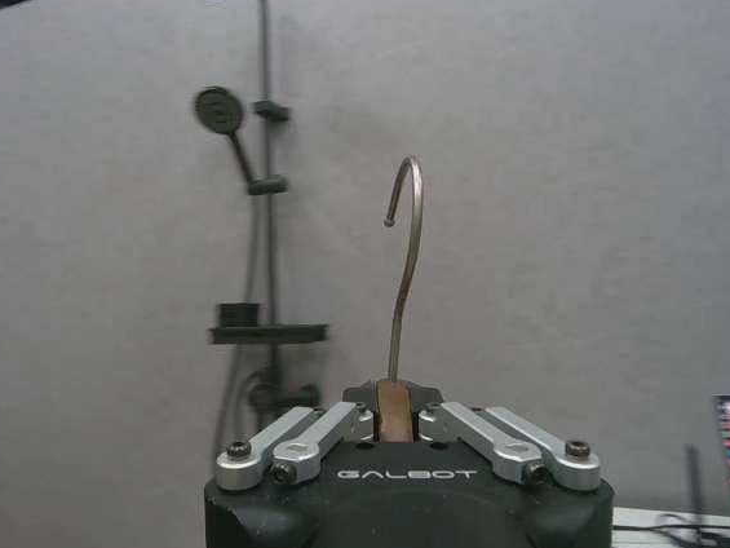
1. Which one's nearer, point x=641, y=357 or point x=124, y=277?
point x=641, y=357
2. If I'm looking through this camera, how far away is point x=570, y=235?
1.085m
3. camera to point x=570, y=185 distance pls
1.087m
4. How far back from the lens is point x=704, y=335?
0.998m
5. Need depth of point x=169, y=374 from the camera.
1.419m
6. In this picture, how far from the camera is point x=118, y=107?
1.504m
